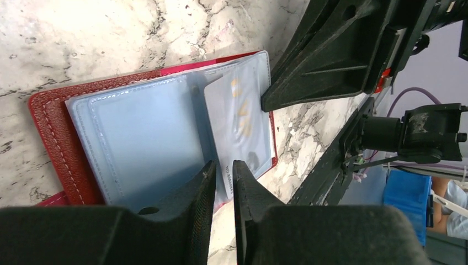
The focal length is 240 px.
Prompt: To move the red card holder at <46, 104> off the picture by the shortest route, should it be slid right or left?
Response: left

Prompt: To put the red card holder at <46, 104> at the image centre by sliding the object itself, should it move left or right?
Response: right

